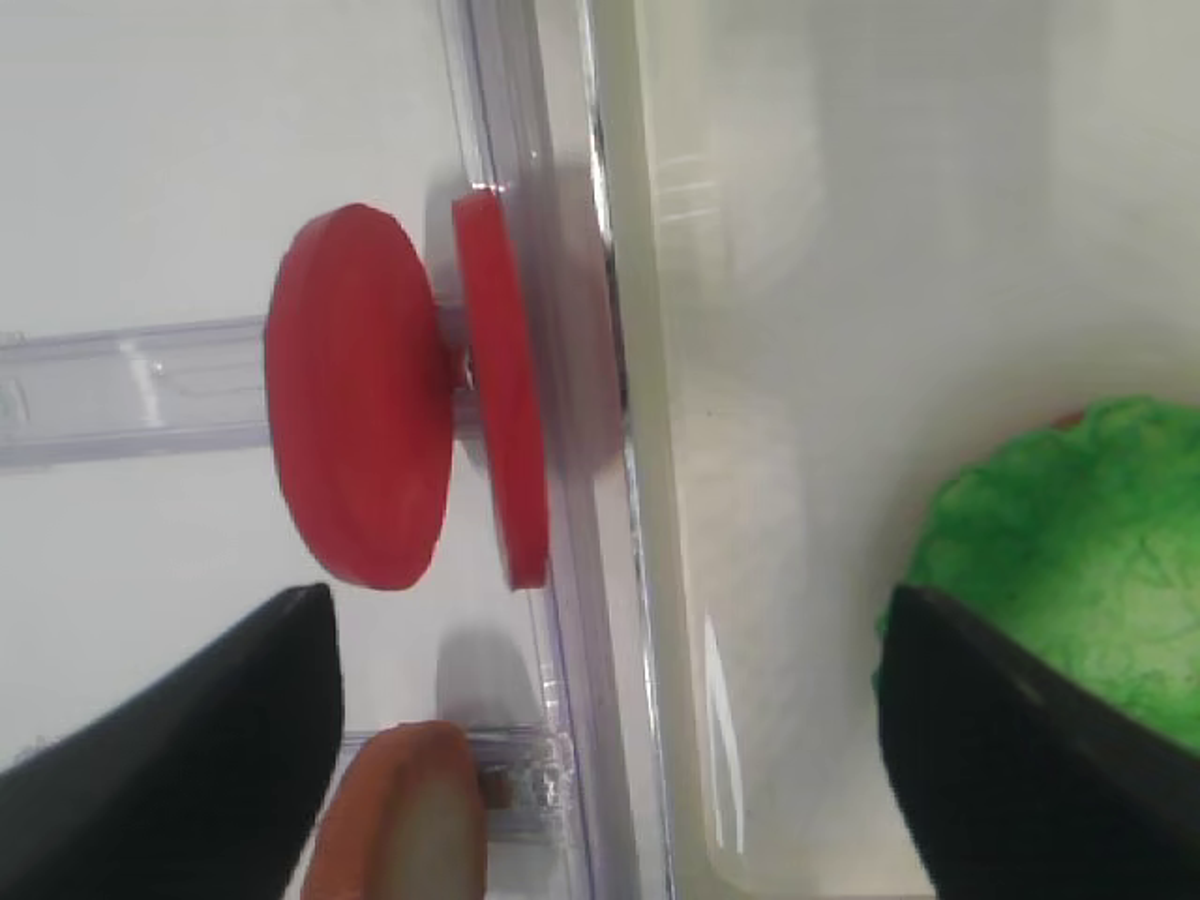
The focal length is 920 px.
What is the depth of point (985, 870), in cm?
9.0
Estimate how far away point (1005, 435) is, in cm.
23.0
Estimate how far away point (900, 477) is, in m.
0.237
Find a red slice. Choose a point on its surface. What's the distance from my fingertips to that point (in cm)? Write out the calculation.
Where the fingertips would meet: at (610, 620), depth: about 12.1 cm
Red slice: at (360, 379), depth: about 17.9 cm
Forward = object depth - fingertip depth = 17.9 - 12.1 = 5.8 cm
Right of the fingertips: about -4.8 cm
Down from the fingertips: about -3.4 cm
Straight-line distance = sqrt(forward^2 + right^2 + down^2) = sqrt(5.8^2 + (-4.8)^2 + (-3.4)^2) = 8.3 cm
